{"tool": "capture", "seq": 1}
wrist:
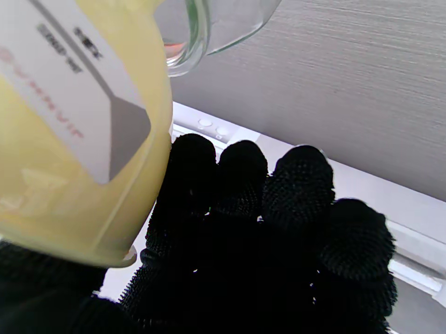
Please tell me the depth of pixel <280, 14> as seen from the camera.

23.2 centimetres.

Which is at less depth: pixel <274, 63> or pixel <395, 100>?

Pixel <395, 100> is the nearer one.

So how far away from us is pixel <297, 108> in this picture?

Roughly 34.1 centimetres from the viewpoint.

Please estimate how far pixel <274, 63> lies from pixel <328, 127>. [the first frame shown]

Roughly 11.3 centimetres in a straight line.

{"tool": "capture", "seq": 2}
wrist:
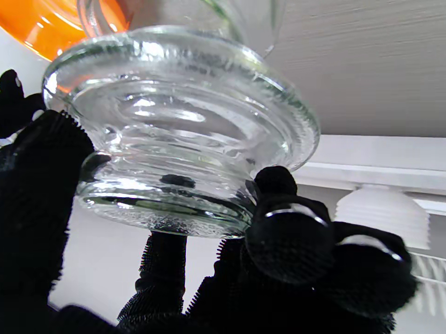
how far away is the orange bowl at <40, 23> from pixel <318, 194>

I get 45.3 centimetres.

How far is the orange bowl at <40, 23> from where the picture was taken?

The depth is 31.5 centimetres.

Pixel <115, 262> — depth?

It's about 44.3 centimetres away.

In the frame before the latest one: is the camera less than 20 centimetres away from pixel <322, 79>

no

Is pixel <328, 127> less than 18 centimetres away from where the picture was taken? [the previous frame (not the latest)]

no

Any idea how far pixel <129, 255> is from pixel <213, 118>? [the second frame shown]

I'd say 42.1 centimetres.

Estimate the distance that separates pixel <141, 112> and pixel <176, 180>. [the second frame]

Roughly 2.9 centimetres in a straight line.

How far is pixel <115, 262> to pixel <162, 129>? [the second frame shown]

43.1 centimetres

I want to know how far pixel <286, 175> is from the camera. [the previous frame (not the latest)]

Pixel <286, 175> sits about 9.0 centimetres away.

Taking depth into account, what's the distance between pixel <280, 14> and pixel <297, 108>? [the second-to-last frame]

13.2 centimetres or so.

